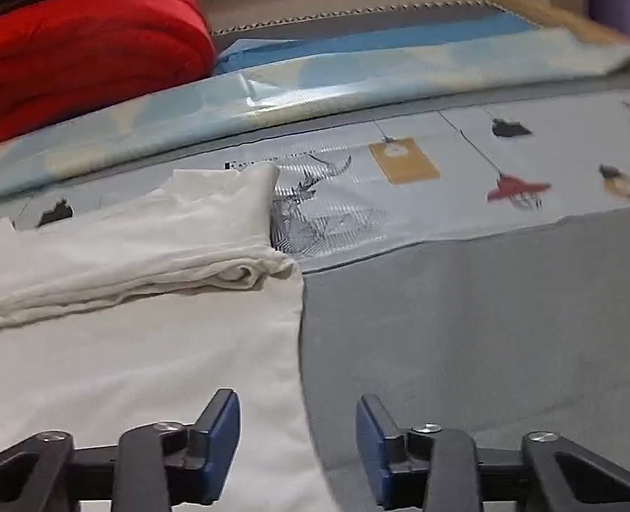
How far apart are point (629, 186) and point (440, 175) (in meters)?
0.222

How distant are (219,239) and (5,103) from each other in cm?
72.9

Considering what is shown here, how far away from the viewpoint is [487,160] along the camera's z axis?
59.0cm

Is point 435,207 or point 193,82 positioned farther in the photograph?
point 193,82

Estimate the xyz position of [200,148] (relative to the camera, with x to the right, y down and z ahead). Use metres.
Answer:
(-0.161, -0.153, 0.725)

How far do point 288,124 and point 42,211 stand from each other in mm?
371

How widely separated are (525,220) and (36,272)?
1.629 ft

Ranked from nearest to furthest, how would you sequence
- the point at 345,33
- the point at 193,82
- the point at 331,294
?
the point at 331,294 → the point at 193,82 → the point at 345,33

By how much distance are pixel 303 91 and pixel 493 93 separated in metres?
0.309

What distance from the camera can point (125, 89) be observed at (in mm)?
925

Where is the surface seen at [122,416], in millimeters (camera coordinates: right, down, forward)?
(-135, 112, 340)

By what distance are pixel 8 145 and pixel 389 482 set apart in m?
1.045

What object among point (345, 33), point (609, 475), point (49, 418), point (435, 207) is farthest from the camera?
point (345, 33)

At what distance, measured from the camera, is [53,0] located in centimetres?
85.6

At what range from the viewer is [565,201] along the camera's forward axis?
0.501 meters

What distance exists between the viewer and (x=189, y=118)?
0.814 m

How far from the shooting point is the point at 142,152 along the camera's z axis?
73.6cm

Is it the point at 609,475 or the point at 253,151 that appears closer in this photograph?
the point at 609,475

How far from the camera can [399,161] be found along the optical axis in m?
0.613

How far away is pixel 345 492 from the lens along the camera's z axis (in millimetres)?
278

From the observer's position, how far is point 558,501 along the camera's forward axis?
6.6 centimetres

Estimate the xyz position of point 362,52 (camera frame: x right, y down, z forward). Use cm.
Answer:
(9.2, -38.6, 94.6)
